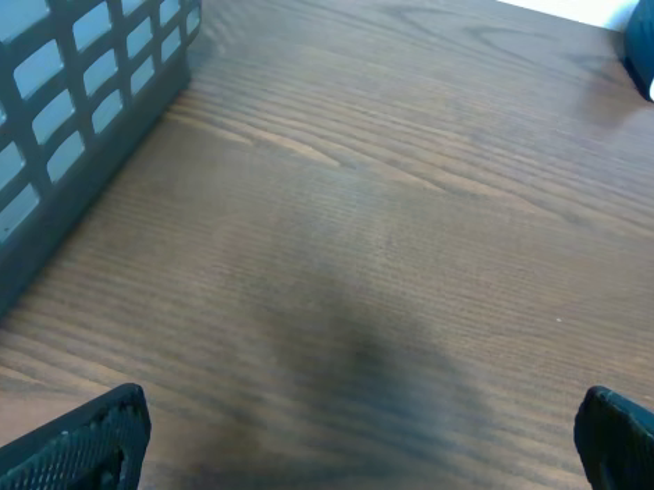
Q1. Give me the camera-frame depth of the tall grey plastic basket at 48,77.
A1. About 171 millimeters

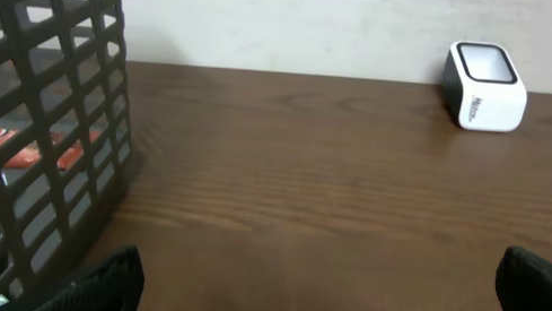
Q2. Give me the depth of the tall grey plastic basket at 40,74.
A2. About 193 millimeters

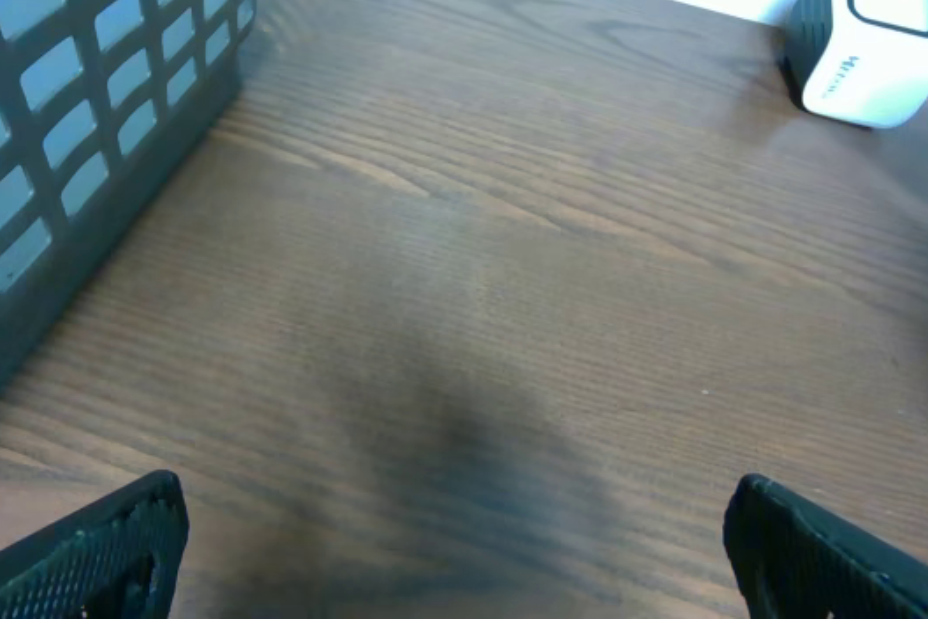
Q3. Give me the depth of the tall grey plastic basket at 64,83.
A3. About 172 millimeters

